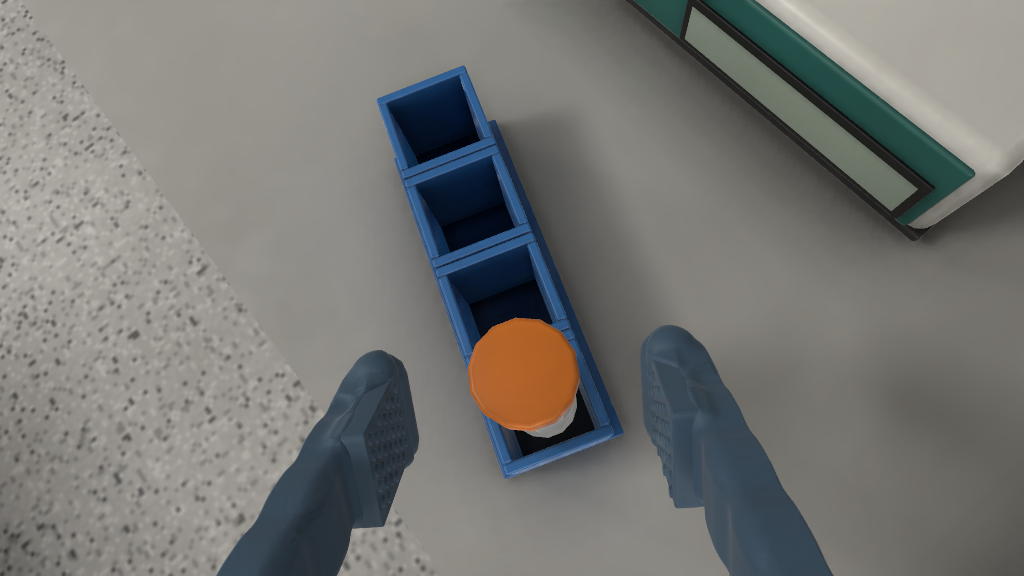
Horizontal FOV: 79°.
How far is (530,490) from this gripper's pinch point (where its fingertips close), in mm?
114

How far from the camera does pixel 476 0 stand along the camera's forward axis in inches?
13.55

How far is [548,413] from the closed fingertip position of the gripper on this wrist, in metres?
0.011

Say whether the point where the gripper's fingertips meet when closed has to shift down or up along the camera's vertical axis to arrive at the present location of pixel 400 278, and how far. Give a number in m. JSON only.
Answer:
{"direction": "up", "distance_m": 0.034}

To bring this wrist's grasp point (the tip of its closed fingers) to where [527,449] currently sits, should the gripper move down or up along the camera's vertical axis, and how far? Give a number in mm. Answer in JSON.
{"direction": "down", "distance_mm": 41}

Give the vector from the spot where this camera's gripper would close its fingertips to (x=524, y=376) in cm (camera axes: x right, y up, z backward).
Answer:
(0.0, 0.6, 0.5)

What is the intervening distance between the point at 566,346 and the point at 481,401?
27mm

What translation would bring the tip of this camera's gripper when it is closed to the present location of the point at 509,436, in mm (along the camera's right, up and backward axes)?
(-5, -29, -71)

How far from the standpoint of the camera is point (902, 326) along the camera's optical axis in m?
0.273

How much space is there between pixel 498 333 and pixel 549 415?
2.6 cm

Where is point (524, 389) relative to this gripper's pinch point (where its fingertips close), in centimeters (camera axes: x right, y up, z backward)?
(-0.1, 0.2, 0.6)

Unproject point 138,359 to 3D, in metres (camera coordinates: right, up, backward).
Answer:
(-0.771, -0.148, -1.283)

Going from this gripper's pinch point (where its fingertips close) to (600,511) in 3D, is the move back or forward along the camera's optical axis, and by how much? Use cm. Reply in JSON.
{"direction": "forward", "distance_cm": 9.2}

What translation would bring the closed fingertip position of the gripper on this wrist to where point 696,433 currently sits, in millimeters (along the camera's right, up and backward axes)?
(35, -1, 42)

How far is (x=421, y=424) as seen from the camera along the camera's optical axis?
0.284m

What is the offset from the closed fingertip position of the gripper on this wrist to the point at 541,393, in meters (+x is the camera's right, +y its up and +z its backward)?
(0.004, 0.001, 0.007)

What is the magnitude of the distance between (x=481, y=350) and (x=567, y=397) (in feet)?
0.088

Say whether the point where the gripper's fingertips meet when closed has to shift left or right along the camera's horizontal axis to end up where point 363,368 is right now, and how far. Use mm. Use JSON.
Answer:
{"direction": "left", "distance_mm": 43}

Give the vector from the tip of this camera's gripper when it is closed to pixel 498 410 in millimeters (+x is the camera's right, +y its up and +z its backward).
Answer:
(-8, -3, 7)

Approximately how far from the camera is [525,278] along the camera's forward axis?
28.6cm
